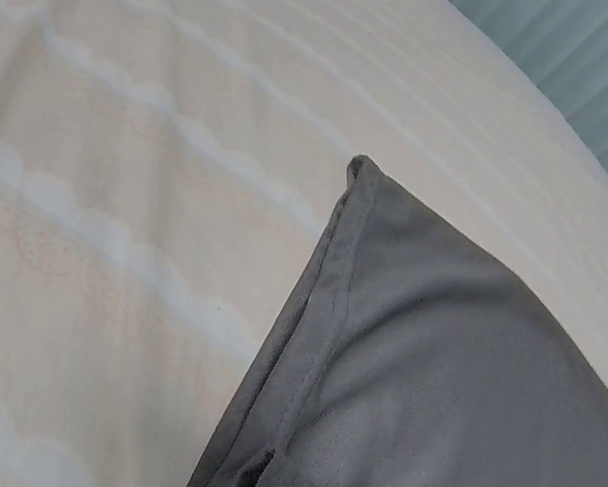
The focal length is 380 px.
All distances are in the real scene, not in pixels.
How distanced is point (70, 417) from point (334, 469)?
9.4cm

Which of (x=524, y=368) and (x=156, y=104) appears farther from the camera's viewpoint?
(x=524, y=368)

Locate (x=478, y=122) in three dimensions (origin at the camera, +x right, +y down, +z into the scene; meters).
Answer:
(0.201, -0.145, 0.424)

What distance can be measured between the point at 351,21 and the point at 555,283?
1.089ft

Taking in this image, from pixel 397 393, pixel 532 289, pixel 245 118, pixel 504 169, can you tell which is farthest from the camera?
pixel 504 169

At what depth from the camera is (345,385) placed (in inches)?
5.68

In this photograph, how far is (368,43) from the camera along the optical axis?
0.37 m

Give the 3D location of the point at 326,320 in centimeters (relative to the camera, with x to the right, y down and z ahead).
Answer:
(1.0, 3.2, 15.6)

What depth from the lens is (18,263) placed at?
0.11m

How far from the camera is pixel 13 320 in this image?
98 millimetres

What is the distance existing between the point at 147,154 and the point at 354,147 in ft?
0.45

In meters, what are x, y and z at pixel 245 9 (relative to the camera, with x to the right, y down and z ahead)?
(-0.043, -0.188, 0.284)

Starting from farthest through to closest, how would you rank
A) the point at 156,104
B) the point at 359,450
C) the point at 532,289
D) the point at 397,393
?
the point at 532,289, the point at 156,104, the point at 397,393, the point at 359,450

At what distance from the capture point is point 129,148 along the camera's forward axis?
15.7 cm

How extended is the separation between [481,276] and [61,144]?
0.24m

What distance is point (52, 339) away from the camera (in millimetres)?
101

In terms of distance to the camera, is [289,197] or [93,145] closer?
[93,145]

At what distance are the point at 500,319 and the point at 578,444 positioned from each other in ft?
0.40

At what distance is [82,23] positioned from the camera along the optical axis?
18.7cm

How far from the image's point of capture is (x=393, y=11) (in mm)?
518

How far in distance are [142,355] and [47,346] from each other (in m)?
0.03

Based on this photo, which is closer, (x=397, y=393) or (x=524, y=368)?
(x=397, y=393)

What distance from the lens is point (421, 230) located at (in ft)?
0.74
